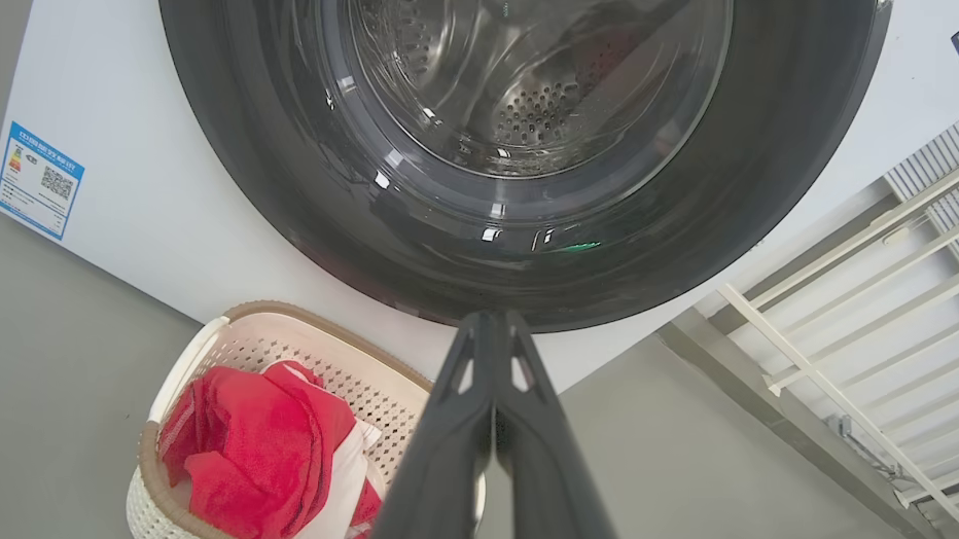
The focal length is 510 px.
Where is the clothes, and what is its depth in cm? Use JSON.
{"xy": [254, 450], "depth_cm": 38.6}
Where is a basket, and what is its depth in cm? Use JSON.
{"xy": [173, 534], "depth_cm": 32.8}
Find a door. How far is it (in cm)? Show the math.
Location: (790, 141)
Endpoints: (192, 108), (857, 108)
Size in the image = 857 - 192 = 665 px
Actual size: about 48.8 cm
Depth = focal length * actual size / size in the image = 510 * 48.8 / 665 = 37.4 cm
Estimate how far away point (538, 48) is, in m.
0.408
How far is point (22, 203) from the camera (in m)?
0.489
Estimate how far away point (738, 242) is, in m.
0.411
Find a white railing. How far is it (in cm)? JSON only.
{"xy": [913, 295], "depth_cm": 135.8}
